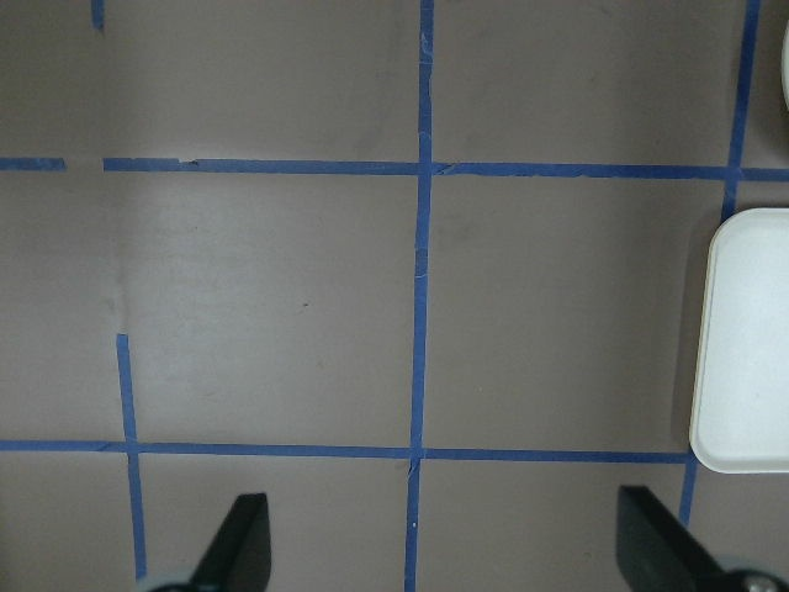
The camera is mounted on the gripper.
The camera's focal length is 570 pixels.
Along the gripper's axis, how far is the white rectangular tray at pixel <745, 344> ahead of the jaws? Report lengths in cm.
31.0 centimeters
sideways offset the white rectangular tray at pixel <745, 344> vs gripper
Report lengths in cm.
Right: 27.2 centimeters
